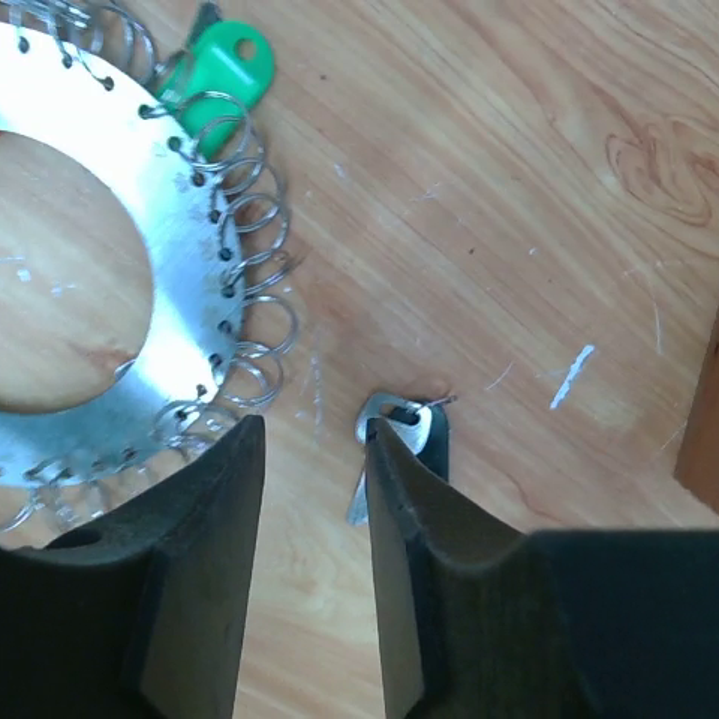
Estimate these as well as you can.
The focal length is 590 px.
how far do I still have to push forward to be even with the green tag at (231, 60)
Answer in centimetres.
Roughly 9.1 centimetres
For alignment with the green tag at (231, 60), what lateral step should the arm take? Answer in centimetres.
Left: 2.5 centimetres
